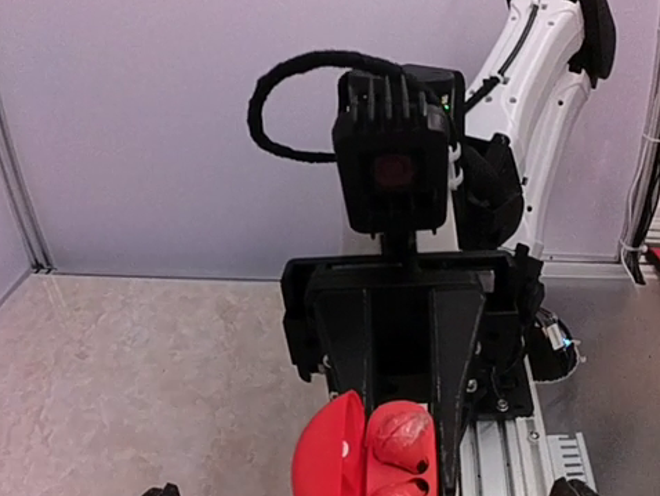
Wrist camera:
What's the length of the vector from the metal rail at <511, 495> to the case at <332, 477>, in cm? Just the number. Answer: 34.6
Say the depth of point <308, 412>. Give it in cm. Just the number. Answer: 48.5
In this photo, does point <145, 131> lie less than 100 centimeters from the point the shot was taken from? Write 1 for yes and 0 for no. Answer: 1
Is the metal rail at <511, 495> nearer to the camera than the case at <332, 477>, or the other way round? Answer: case
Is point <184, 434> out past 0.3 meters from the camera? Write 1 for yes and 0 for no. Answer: 1
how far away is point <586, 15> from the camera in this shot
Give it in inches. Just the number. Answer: 14.0
